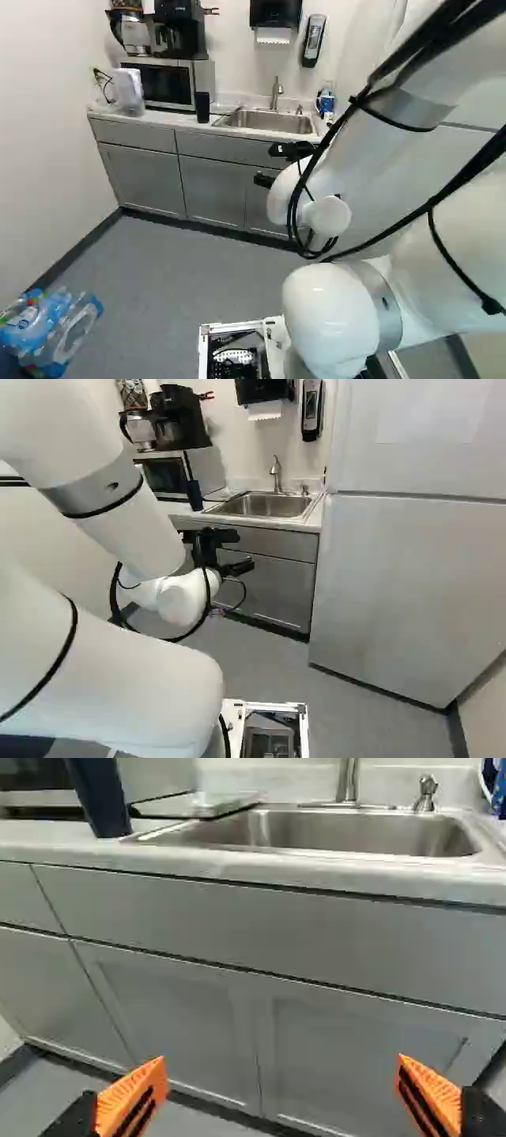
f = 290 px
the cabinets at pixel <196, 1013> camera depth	68.6 centimeters.
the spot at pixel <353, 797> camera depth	80.8 centimeters.
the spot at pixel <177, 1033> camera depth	76.4 centimeters.
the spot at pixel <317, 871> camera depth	41.9 centimeters.
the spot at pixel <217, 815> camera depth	78.3 centimeters.
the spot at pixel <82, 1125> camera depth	10.8 centimeters.
